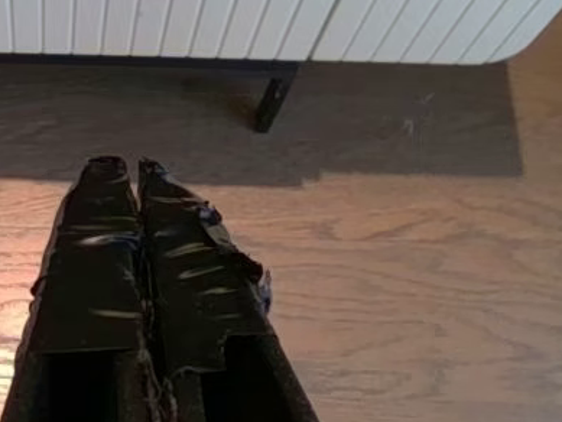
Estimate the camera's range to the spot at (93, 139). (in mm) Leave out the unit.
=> 764
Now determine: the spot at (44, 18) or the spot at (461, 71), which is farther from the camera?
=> spot at (461, 71)
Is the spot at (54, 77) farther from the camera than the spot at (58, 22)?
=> Yes
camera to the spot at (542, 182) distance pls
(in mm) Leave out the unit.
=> 834
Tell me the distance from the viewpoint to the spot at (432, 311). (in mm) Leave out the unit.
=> 769
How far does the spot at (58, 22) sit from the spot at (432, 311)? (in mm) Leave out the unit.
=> 367
